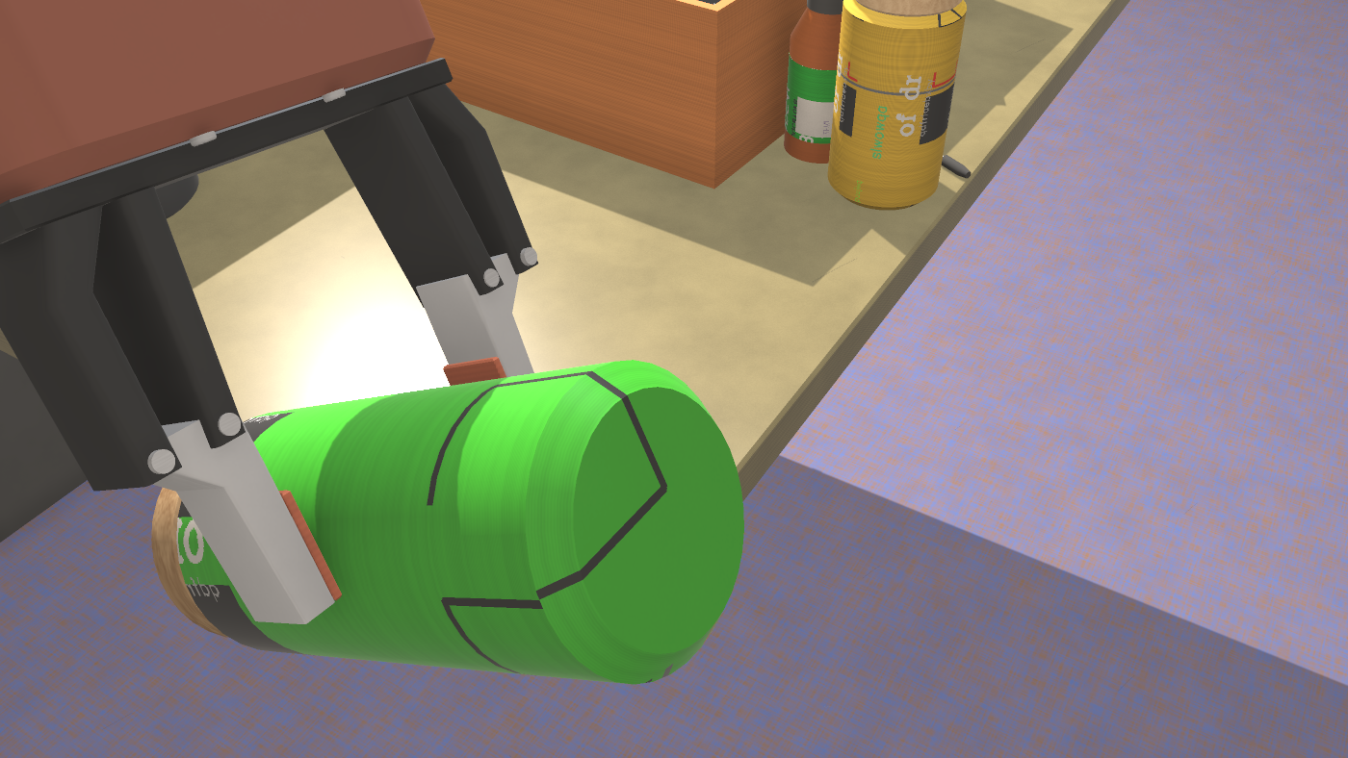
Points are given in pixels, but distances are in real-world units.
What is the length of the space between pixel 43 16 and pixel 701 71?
53.4 cm

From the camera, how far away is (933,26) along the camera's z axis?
25.34 inches

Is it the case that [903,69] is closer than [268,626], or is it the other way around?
[268,626]

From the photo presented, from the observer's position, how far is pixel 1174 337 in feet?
5.864

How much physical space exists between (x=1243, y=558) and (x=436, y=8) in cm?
119.7

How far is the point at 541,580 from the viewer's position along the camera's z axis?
8.02 inches

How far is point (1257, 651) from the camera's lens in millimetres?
1339

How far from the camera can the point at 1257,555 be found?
4.756ft

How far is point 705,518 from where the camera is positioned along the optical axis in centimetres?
23.4

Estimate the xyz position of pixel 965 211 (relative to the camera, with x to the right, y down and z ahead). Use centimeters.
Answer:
(19.6, -11.3, 77.1)

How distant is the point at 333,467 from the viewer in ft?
0.809

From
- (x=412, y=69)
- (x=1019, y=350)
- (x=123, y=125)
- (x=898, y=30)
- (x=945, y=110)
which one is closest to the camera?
(x=123, y=125)

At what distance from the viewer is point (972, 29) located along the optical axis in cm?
93.4

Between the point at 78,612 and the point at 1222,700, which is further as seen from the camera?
the point at 78,612

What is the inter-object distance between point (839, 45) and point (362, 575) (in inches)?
22.48

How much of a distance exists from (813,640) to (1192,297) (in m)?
0.958

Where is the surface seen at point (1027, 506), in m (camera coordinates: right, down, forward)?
(0.469, 0.169, 1.517)
